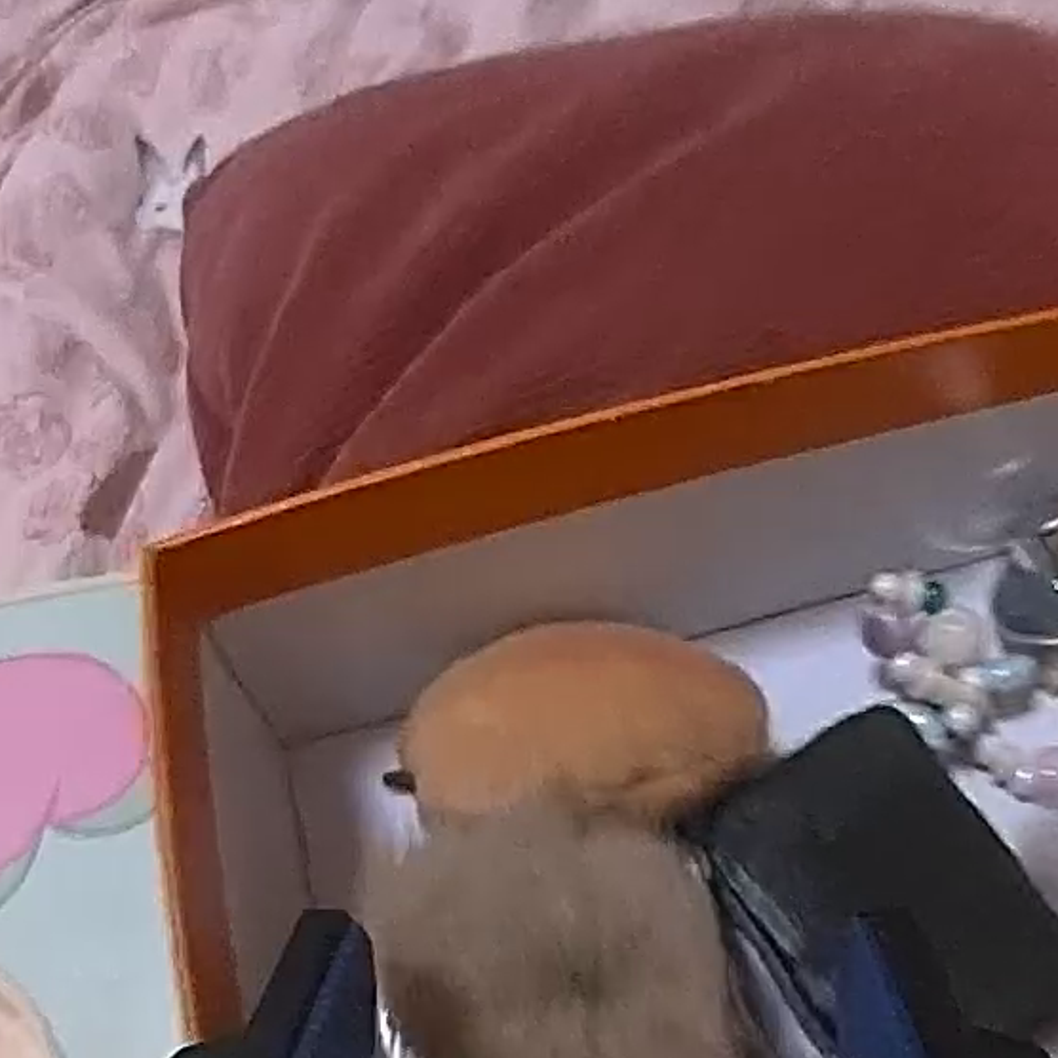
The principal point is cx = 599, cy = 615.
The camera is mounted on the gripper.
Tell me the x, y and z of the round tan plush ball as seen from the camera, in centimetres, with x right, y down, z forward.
(-0.2, 1.0, 16.2)
